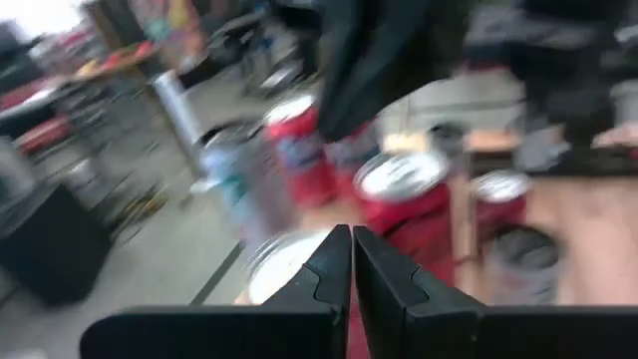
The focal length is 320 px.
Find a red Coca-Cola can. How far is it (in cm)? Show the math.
Location: (400, 179)
Edge pixels: (366, 222), (449, 218)
Span in pixels = sqrt((449 - 366)^2 + (222 - 218)^2) = 83 px
True span: about 5.1 cm
Depth = focal length * true span / span in pixels = 320 * 5.1 / 83 = 19.7 cm
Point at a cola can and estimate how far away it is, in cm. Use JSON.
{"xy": [523, 263], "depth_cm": 26.2}
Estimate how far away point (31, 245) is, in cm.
165.9
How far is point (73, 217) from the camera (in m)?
2.022
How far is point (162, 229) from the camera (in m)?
2.328
